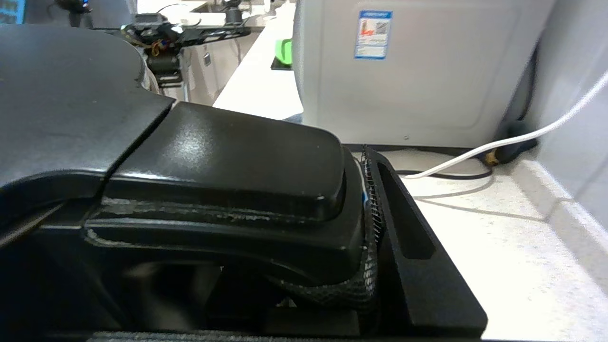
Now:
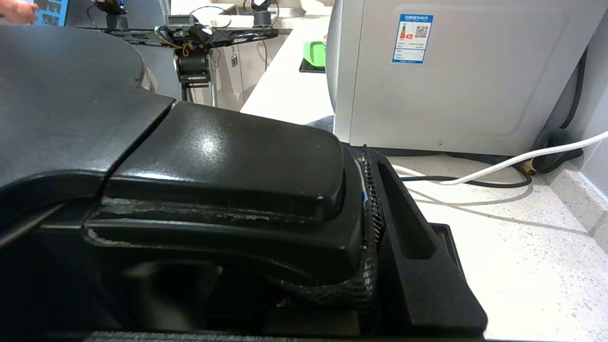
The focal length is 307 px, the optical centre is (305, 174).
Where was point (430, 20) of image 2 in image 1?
[390, 16]
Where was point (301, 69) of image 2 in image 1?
[273, 67]
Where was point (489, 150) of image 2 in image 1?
[452, 143]
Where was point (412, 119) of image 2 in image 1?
[378, 115]
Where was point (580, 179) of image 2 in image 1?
[536, 168]
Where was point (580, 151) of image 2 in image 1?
[535, 141]
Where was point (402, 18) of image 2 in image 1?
[362, 14]
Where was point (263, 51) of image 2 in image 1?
[236, 49]
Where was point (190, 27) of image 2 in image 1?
[158, 26]
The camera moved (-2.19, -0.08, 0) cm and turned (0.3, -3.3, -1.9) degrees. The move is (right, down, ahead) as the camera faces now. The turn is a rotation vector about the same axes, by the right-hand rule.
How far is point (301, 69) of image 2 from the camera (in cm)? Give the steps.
Same point in image 1: (273, 67)
Lens distortion: small
Corrected for the turn = (273, 67) rotated by (-0.3, 3.3, 1.9) degrees = (294, 69)
Shift in x = 294 - 301 = -7 px, too small to triangulate
Estimated depth ≈ 94.3 cm
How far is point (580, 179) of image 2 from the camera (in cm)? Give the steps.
Same point in image 1: (536, 168)
Lens distortion: small
Corrected for the turn = (536, 168) rotated by (-0.3, 3.3, 1.9) degrees = (565, 178)
Shift in x = 565 - 580 = -15 px
Pixels from centre = 565 - 305 = 260 px
Depth = (focal length · move right - pixels from centre · move ahead) / shift = (307 · (-2.19) - 260 · 0) / (-15) = (-672.33 - 0) / (-15) = -672.33 / (-15) = 44.8 cm
